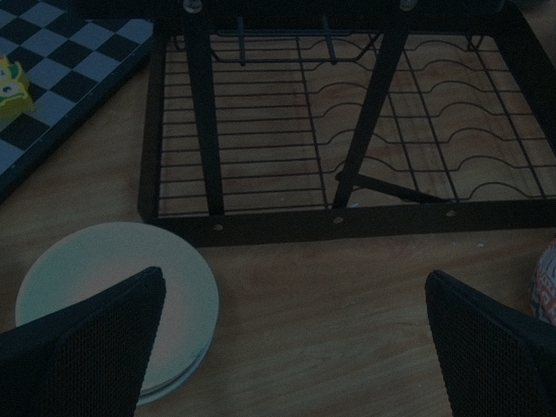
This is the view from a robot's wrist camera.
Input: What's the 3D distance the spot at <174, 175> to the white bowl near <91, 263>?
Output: 151 mm
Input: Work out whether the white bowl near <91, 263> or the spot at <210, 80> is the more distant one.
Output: the white bowl near <91, 263>
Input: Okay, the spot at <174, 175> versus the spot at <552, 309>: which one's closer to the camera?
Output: the spot at <552, 309>
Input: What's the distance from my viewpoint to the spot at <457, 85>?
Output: 524 mm
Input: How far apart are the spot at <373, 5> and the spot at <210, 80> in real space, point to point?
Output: 86 mm
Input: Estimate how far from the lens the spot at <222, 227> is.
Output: 347 mm
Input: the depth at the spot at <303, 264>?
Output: 391 mm
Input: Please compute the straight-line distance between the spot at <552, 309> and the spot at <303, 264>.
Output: 208 mm
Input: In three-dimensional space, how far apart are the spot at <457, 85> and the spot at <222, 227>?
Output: 354 mm
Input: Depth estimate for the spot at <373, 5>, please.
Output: 201 mm
